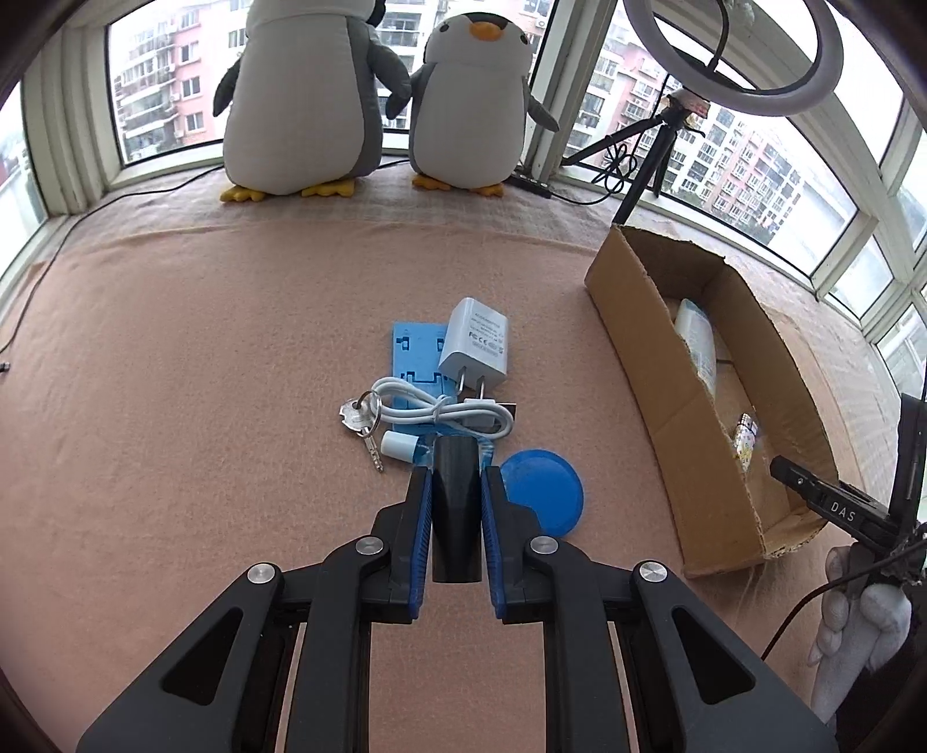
> narrower than 2.1 cm, the white charger?
A: No
B: Yes
A: No
> Say the depth of the cardboard box.
A: 3.4 cm
B: 1.7 cm
C: 6.6 cm
D: 12.9 cm
D: 12.9 cm
> Camera distance of the black cylinder?
A: 5.3 cm
B: 11.2 cm
B: 11.2 cm
> How far apart are the black cylinder at <455, 492> and the cardboard box at <735, 519> in real space, point to point?
A: 14.6 cm
B: 21.0 cm
A: 14.6 cm
> Estimate the real-world distance between the white charger at <474, 357> and the blue disc at <542, 482>.
A: 7.2 cm
B: 3.4 cm
A: 7.2 cm
> Please tell me the depth of the blue disc as seen from the camera.
A: 16.7 cm
B: 34.9 cm
A: 16.7 cm
> Depth of the white charger from the viewer?
A: 18.4 cm
B: 13.0 cm
A: 18.4 cm
